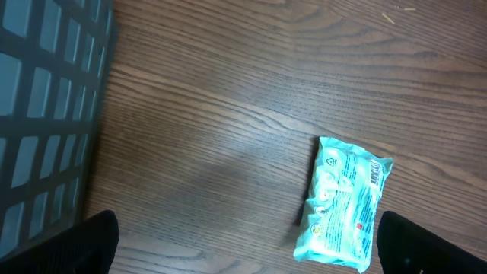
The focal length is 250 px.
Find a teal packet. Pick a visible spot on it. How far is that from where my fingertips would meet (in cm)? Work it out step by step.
Where the fingertips would meet: pixel (242, 225), depth ≈ 9.5 cm
Teal packet: pixel (351, 173), depth ≈ 25.0 cm
Ahead = object depth - fingertip depth = 25.0 - 9.5 = 15.5 cm
Right of the fingertips ≈ 10.9 cm
Down from the fingertips ≈ 0.3 cm
Distance = √(ahead² + right² + down²) = √(15.5² + 10.9² + 0.3²) = 19.0 cm
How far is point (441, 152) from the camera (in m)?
0.287
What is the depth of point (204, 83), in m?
0.261
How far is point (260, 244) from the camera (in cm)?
26.8
